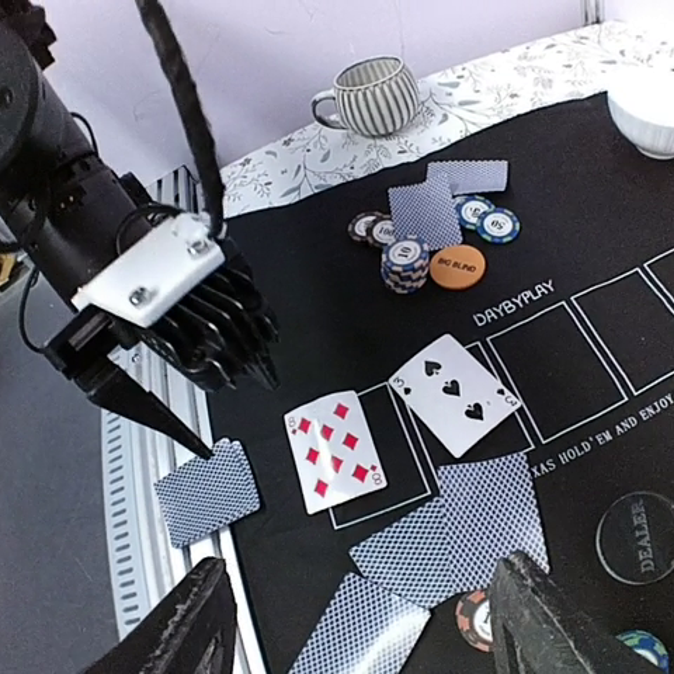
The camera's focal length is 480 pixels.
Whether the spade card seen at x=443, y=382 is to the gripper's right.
yes

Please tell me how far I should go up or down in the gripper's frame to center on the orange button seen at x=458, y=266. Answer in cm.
down 3.1cm

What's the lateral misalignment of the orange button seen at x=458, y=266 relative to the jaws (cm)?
right 8.8cm

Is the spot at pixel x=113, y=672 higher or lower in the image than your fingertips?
lower

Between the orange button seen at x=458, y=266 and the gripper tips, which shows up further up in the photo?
the orange button seen at x=458, y=266

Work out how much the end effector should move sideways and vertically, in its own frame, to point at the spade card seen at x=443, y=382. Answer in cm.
right 6.3cm / down 9.2cm

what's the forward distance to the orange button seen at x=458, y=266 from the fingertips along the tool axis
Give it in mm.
326mm

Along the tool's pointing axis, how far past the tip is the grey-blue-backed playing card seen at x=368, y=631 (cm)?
9.8cm

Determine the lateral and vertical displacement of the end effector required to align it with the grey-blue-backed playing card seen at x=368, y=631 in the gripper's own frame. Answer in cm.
right 0.7cm / down 19.7cm

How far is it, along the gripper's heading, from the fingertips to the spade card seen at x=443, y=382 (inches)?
9.3in

